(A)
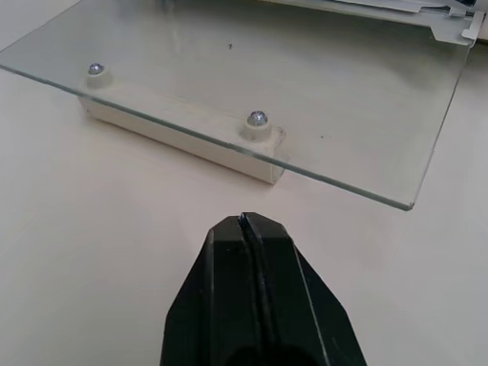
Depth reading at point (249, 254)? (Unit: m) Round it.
Approximately 0.07 m.

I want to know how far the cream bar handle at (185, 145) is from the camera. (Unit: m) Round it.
Approximately 0.19 m.

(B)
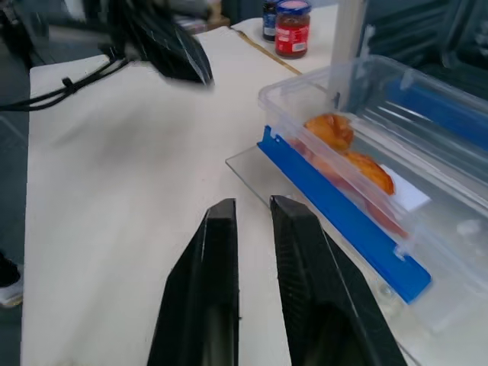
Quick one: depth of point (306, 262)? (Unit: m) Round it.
Approximately 0.06 m.

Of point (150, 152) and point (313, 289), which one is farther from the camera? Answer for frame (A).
Point (150, 152).

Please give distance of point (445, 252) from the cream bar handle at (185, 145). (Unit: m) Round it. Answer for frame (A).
Approximately 0.12 m.

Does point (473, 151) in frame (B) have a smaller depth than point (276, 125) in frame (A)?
No.

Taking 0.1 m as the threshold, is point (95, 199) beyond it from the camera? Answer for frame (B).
Yes.

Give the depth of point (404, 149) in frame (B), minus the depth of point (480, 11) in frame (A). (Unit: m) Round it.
0.08 m.

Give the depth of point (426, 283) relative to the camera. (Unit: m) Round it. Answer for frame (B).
Approximately 0.17 m.

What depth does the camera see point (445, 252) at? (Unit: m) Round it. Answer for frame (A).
Approximately 0.14 m.

